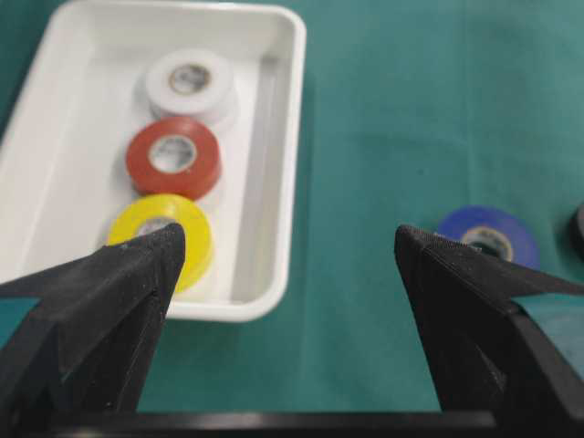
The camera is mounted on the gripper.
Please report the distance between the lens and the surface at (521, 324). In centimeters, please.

Roughly 9.4 centimeters.

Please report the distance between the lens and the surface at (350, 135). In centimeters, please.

49.3 centimeters.

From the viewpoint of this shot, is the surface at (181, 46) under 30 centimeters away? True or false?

false

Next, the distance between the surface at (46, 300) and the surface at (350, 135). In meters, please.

Looks like 0.414 meters.

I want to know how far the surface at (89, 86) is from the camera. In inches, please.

Estimated at 20.4 inches.

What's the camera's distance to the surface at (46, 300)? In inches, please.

The camera is 3.9 inches from the surface at (46, 300).

